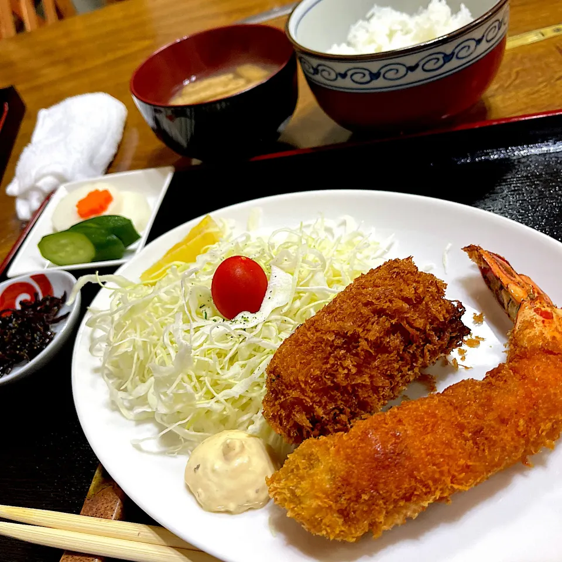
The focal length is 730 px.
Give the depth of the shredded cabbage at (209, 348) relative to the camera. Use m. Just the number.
0.343
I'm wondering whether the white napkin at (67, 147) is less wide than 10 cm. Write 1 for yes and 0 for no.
1
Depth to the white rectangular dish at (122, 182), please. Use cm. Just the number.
47.6
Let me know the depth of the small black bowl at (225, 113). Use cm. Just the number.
42.8
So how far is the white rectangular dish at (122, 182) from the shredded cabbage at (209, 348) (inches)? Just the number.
7.0
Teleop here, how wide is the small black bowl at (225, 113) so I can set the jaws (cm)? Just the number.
9.8
